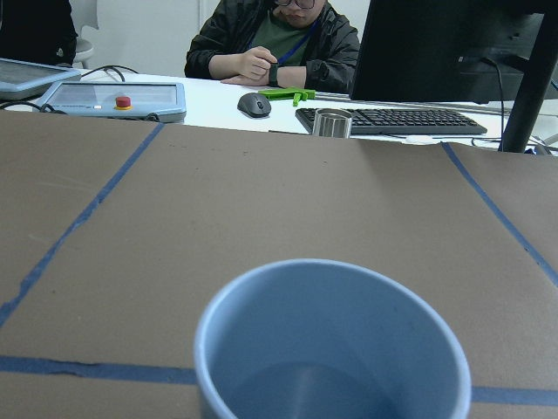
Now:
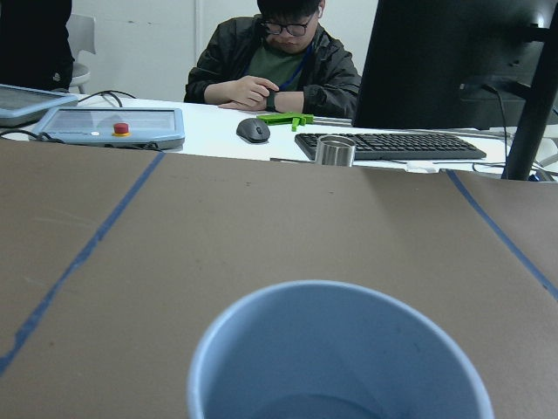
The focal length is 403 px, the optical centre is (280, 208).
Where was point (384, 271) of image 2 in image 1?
[372, 234]
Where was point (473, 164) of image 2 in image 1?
[473, 139]
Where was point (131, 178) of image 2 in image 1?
[131, 147]
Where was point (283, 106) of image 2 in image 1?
[286, 80]
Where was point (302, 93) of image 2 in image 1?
[304, 68]
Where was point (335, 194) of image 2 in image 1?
[329, 163]
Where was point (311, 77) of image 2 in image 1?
[316, 51]
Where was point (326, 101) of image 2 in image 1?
[328, 76]
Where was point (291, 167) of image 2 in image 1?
[288, 138]
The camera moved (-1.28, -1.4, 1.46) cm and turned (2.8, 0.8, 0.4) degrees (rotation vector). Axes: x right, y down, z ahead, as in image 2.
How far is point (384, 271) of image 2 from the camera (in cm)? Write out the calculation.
Match in image 1: (372, 234)
Lens distortion: small
Without the rotation = (372, 234) rotated by (-2.8, -0.8, -0.4) degrees = (367, 253)
Disparity in y = 253 − 271 = -18 px
Pixels from centre = 253 − 208 = 45 px
Depth = (focal length × move down − pixels from centre × move ahead) / disparity = (403 × (-1.4) − 45 × 1.46) / (-18) = (-564.2 − 65.7) / (-18) = -629.9 / (-18) = 35.0 cm
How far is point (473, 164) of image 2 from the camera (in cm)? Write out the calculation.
Match in image 1: (473, 139)
Lens distortion: small
Without the rotation = (473, 139) rotated by (-2.8, -0.8, -0.4) degrees = (464, 158)
Disparity in x = 464 − 473 = -9 px, too small to triangulate
Estimated depth ≈ 91.1 cm
